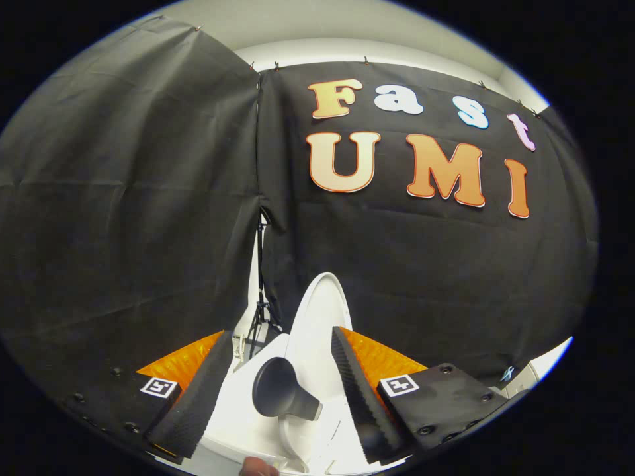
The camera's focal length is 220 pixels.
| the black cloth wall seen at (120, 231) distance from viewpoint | 457 millimeters. |
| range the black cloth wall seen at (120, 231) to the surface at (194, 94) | 693 millimeters. |
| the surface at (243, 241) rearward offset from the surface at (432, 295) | 168 millimeters. |
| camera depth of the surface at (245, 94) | 890 millimeters. |
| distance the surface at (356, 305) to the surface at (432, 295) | 394 millimeters. |
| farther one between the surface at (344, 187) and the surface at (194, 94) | The surface at (344, 187). |
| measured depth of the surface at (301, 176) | 1101 millimeters. |
